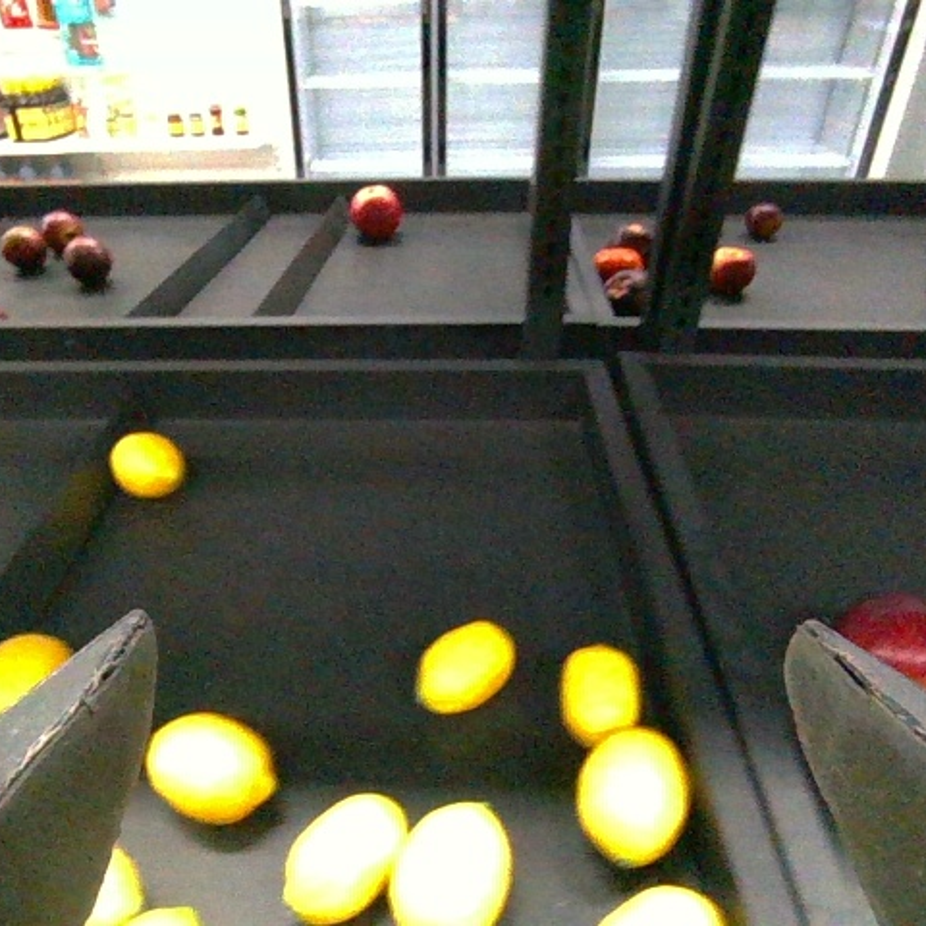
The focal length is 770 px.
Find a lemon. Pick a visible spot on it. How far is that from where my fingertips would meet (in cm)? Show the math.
Where the fingertips would meet: at (468, 644), depth ≈ 10.0 cm
Lemon: at (469, 660), depth ≈ 57.6 cm
Forward = object depth - fingertip depth = 57.6 - 10.0 = 47.6 cm
Right of the fingertips ≈ 3.8 cm
Down from the fingertips ≈ 11.9 cm
Total distance = sqrt(forward^2 + right^2 + down^2) = sqrt(47.6^2 + 3.8^2 + 11.9^2) = 49.2 cm
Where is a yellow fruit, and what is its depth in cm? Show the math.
Location: (332, 876)
Opposite edges: (299, 836), (387, 880)
Size in the image = sqrt((387 - 299)^2 + (880 - 836)^2) = 98 px
Actual size ≈ 5.8 cm
Depth = focal length * actual size / size in the image = 770 * 5.8 / 98 = 45.6 cm
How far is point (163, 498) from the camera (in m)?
0.82
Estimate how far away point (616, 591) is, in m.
0.69
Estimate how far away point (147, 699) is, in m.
0.10
